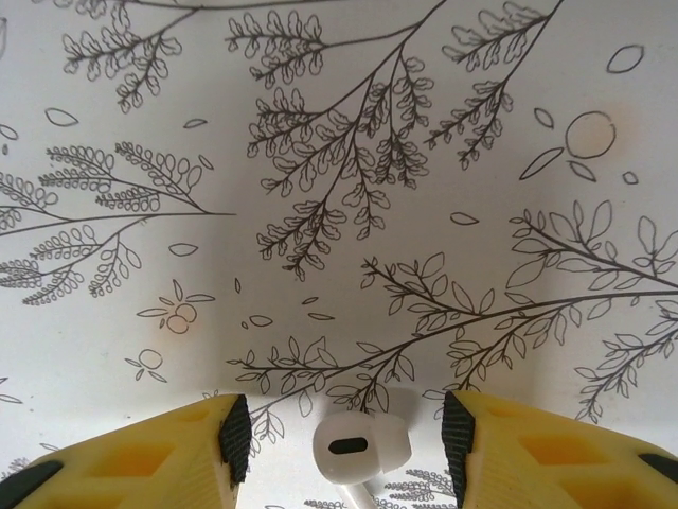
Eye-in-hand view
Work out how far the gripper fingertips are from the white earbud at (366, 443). 0.8 centimetres.
